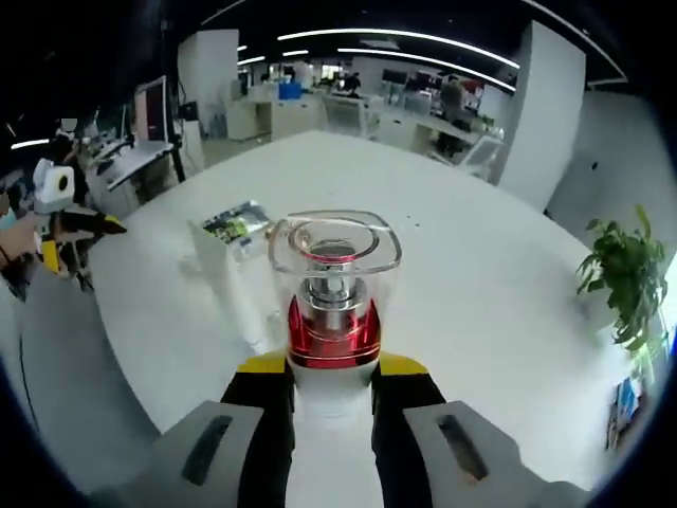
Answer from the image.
Find the distance between the spot at pixel <489, 240> and the camera. -> 47.5 centimetres
nearer the camera? the spot at pixel <351, 319> or the spot at pixel <250, 259> -> The spot at pixel <351, 319>
From the camera's point of view, is the spot at pixel <482, 359> or the spot at pixel <166, 297> farther away? -> The spot at pixel <166, 297>
How far away does the spot at pixel <213, 373> sit from the point where this was shot? -> 23.0 centimetres
